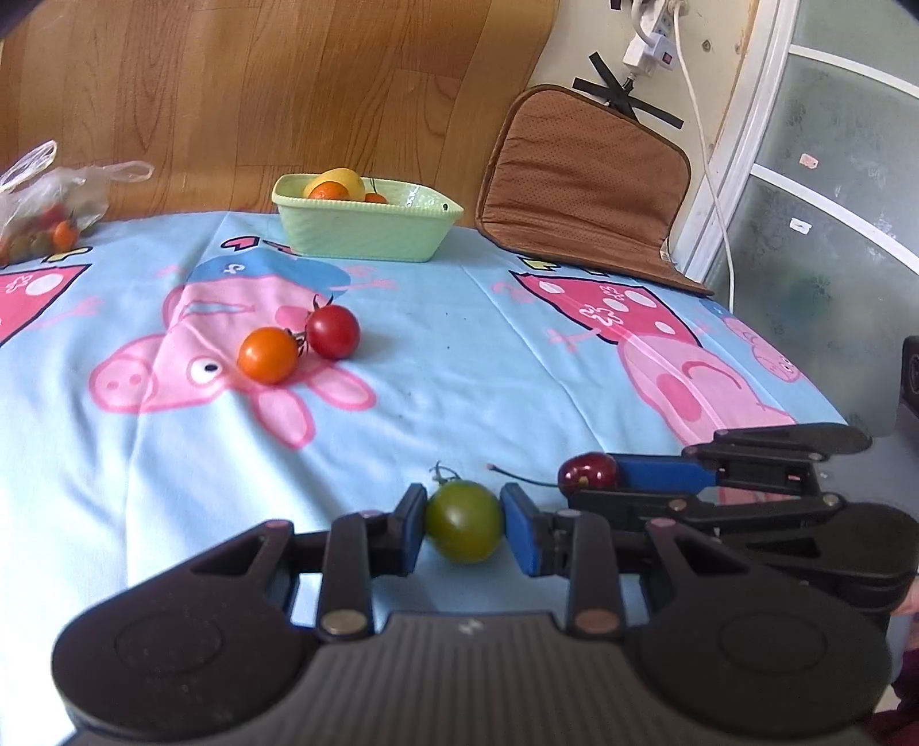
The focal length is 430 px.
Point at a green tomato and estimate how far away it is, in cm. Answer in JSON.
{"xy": [464, 519], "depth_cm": 13.6}
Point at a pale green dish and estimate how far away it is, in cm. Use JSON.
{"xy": [406, 229], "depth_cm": 34.6}
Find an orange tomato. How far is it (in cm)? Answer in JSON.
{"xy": [269, 353], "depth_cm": 19.3}
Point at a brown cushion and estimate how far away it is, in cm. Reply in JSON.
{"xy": [582, 185], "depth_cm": 58.0}
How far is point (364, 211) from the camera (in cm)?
31.6
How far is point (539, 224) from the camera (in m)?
0.593
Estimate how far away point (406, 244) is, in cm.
35.8
